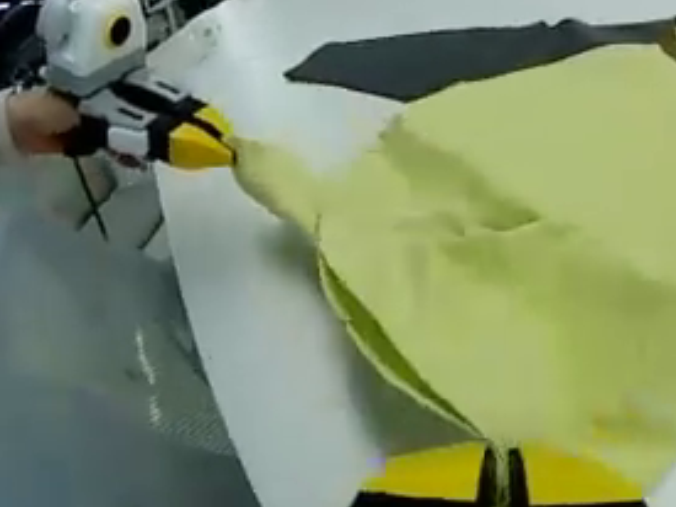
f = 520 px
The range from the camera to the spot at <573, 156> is 27.8 centimeters.
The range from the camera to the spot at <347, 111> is 47.8 centimeters.
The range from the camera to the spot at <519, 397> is 17.9 centimeters.
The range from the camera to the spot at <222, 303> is 36.2 centimeters.
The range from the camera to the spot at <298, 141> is 48.2 centimeters.
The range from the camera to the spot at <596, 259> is 20.5 centimeters.
